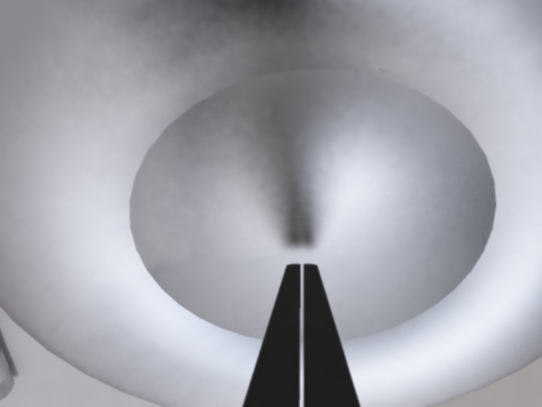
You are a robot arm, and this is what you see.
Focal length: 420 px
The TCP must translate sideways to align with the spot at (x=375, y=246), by three centimetres right.
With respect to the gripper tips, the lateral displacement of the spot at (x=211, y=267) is three centimetres left.
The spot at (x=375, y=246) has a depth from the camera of fifteen centimetres.
